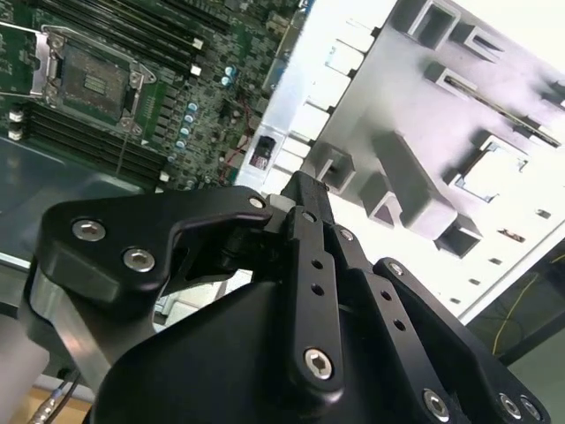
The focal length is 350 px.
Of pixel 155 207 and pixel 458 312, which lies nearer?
pixel 155 207

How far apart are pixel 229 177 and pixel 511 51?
291 millimetres

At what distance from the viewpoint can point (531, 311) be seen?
1.621 m

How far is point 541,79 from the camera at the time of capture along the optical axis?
32.2cm

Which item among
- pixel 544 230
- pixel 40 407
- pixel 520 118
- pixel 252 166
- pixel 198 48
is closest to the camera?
pixel 252 166

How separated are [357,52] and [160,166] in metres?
0.227

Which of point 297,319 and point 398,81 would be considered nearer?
point 297,319

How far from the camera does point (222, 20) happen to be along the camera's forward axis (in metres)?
0.292

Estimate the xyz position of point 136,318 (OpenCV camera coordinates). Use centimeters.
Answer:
(-3.0, 2.2, 7.1)

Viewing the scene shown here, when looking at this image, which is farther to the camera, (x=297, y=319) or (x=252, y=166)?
(x=252, y=166)

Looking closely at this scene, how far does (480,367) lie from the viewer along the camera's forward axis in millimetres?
84

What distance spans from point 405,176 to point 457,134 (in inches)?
4.25

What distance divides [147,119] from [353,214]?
0.247 m

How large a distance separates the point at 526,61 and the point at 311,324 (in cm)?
36.3

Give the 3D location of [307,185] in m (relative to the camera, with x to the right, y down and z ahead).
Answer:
(0.012, -0.011, 0.152)

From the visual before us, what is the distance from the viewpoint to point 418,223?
24.6 centimetres

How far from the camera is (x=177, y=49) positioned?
306 mm

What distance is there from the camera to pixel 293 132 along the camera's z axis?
364 millimetres

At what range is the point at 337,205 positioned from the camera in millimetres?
408

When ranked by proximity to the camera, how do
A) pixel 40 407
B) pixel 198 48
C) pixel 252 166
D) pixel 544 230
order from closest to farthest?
pixel 252 166
pixel 198 48
pixel 544 230
pixel 40 407

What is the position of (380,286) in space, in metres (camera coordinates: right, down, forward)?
(0.028, 0.021, 0.097)

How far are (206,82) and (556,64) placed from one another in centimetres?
32.2

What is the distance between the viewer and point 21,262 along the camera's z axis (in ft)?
0.817
